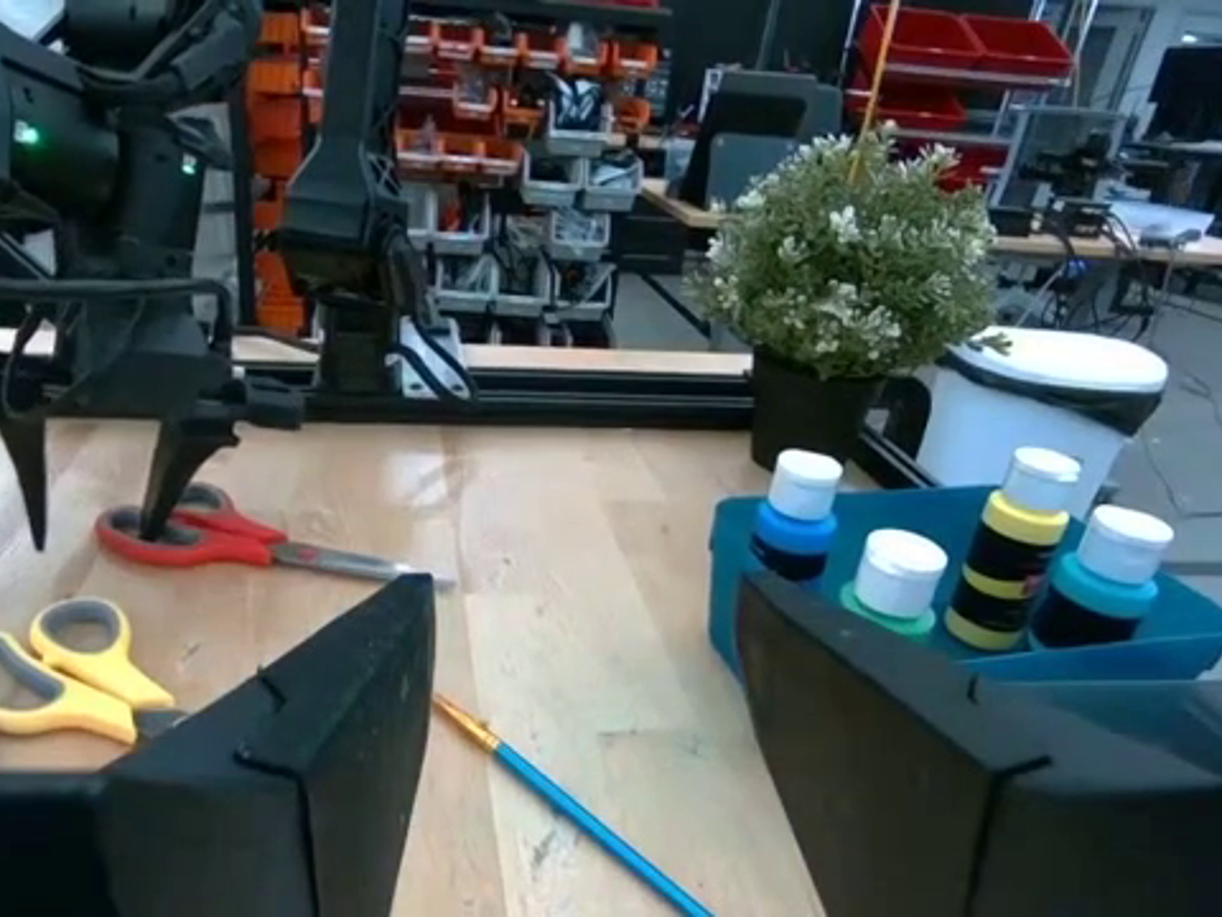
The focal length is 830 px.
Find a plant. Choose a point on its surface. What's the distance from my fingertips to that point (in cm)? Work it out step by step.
Where the fingertips would meet: pixel (584, 607), depth ~ 10.9 cm
Plant: pixel (846, 281), depth ~ 48.1 cm
Ahead = object depth - fingertip depth = 48.1 - 10.9 = 37.2 cm
Right of the fingertips ~ 19.0 cm
Down from the fingertips ~ -12.6 cm
Straight-line distance = sqrt(ahead**2 + right**2 + down**2) = sqrt(37.2**2 + 19.0**2 + (-12.6)**2) = 43.6 cm
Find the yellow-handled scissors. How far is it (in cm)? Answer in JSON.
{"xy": [95, 689], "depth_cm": 32.8}
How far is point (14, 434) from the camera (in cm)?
36.8
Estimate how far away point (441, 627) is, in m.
0.396
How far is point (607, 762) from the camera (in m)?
0.326
